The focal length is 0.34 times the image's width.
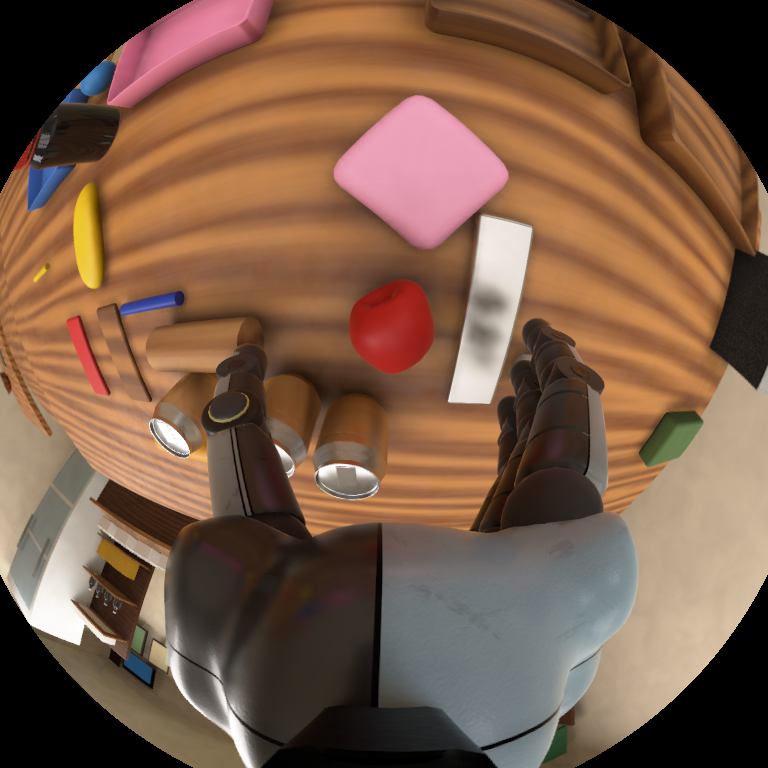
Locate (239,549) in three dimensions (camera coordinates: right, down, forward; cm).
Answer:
(-2.5, 2.9, 3.4)

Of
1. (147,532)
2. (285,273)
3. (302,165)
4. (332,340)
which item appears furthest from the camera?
(147,532)

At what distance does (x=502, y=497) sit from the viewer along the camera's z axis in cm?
7.6

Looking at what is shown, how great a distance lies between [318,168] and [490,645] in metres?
0.211

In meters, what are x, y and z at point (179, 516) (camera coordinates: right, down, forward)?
(-1.526, 0.989, 1.319)

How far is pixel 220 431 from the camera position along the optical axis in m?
0.084

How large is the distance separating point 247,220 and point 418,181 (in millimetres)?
123

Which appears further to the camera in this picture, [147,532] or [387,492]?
[147,532]

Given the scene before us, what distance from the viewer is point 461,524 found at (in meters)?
0.383

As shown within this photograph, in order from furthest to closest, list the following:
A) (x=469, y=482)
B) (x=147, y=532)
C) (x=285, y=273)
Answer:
(x=147, y=532)
(x=469, y=482)
(x=285, y=273)

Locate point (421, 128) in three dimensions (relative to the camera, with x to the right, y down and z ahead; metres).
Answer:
(0.021, -0.143, 0.093)

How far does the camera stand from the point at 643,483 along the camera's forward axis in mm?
369

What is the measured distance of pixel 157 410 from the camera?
0.158 m

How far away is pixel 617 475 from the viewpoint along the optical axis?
0.327m

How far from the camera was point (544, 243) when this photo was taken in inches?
5.78

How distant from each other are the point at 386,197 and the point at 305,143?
0.256 ft

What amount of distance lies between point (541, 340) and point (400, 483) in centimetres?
25.1

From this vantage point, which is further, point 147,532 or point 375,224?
point 147,532

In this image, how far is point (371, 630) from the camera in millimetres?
17

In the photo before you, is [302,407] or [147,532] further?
[147,532]

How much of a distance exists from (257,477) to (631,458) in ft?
1.801

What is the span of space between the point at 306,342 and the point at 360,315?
2.88 inches

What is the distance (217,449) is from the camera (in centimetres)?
7.8
